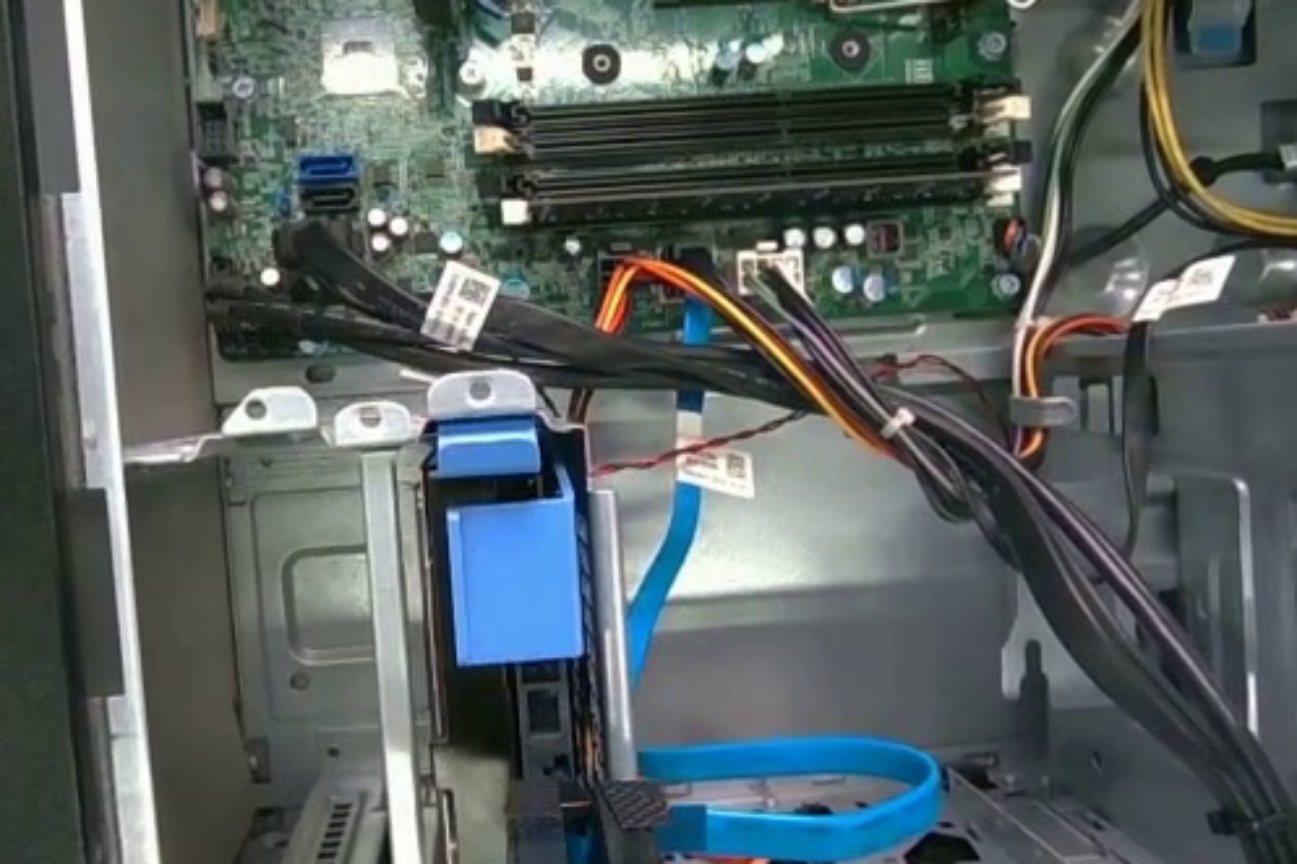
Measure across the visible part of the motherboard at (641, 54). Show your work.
Physical size: about 24.5 cm
Endpoints: (194, 54), (1011, 54)
Apparent size = 1011 - 194 = 817 px
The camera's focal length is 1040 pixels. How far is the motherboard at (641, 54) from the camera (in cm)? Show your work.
Depth = focal length * physical size / apparent size = 1040 * 24.5 / 817 = 31.2 cm
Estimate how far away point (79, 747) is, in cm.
15.4
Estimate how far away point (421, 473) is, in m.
0.172
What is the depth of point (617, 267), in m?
0.280
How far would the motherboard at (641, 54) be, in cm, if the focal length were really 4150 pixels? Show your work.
Depth = focal length * physical size / apparent size = 4150 * 24.5 / 817 = 124.4 cm
